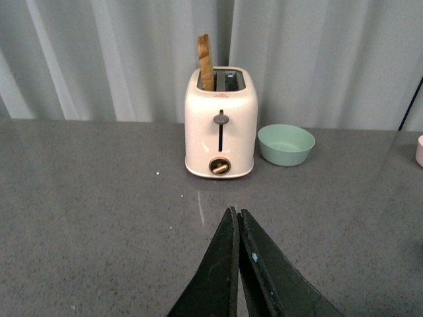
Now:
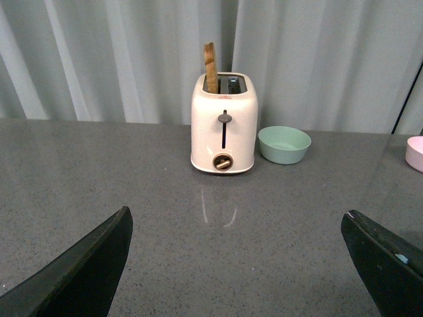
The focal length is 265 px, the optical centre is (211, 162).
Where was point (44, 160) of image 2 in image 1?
[27, 164]
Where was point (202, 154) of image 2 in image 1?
[197, 158]
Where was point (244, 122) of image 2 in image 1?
[243, 123]
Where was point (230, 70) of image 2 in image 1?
[227, 64]
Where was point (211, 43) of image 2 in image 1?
[206, 35]
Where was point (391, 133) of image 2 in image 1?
[398, 129]
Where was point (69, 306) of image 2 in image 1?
on the gripper
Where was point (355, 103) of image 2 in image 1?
[360, 98]
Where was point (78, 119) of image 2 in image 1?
[66, 117]
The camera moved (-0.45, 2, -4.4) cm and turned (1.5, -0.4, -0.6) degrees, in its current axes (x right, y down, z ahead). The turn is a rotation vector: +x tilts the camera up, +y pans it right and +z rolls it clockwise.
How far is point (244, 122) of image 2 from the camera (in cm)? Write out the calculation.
In image 1: (243, 123)
Lens distortion: small
Corrected for the turn = (243, 123) rotated by (-1.5, 0.4, 0.6) degrees = (245, 130)
Shift in y = 130 - 122 = 8 px, too small to triangulate
Depth ~ 48.0 cm
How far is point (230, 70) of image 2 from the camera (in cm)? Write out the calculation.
In image 1: (227, 64)
Lens distortion: small
Corrected for the turn = (227, 64) rotated by (-1.5, 0.4, 0.6) degrees = (230, 72)
Shift in y = 72 - 70 = 2 px, too small to triangulate
Depth ~ 68.4 cm
